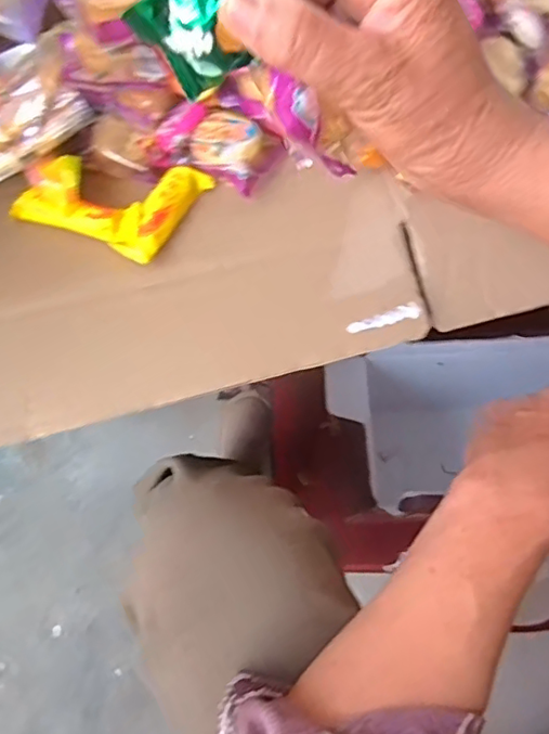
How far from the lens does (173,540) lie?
29.0 centimetres

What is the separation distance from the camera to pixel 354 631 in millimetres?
276

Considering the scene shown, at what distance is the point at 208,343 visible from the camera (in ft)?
1.131

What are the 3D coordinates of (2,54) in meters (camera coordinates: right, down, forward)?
(-0.171, -0.196, 0.380)

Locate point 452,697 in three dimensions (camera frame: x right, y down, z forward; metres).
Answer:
(0.072, 0.135, 0.254)

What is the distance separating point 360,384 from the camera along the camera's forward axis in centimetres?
47.9

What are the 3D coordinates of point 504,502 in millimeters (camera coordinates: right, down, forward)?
(108, 64, 294)

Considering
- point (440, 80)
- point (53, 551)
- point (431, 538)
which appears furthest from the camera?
point (53, 551)

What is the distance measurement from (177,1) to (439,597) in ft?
0.859

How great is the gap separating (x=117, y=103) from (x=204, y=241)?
0.320 ft

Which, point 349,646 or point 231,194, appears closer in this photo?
point 349,646

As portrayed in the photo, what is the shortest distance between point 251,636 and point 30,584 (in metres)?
0.551

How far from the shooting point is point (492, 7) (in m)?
0.384

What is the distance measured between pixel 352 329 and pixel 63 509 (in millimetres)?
552

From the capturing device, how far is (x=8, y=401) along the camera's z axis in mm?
331

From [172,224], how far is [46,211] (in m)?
0.073

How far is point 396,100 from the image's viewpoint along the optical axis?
0.221 meters

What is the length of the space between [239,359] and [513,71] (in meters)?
0.255

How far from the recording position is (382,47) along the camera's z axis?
22.0 cm

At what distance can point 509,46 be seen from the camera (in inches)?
15.38

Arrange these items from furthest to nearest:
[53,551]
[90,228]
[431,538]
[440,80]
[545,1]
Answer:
1. [53,551]
2. [545,1]
3. [90,228]
4. [431,538]
5. [440,80]

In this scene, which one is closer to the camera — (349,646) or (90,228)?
(349,646)

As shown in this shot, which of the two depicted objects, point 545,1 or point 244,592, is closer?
point 244,592
